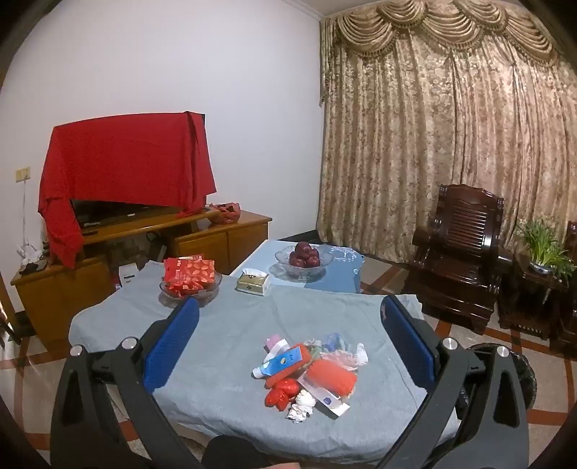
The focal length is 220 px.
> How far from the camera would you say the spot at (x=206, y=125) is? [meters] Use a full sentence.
In this image, the depth of the spot at (x=206, y=125) is roughly 1.54 m.
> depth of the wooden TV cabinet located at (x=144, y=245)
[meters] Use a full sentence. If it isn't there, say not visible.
As far as I can tell, the wooden TV cabinet located at (x=144, y=245) is 1.41 m from the camera.
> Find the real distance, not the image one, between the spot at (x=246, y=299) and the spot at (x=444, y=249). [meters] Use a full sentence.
The spot at (x=444, y=249) lies at a distance from the spot at (x=246, y=299) of about 1.78 m.
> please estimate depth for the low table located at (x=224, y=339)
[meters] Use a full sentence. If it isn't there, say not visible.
From the viewpoint of this photo, the low table located at (x=224, y=339) is 0.58 m away.
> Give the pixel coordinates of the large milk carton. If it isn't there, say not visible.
not visible
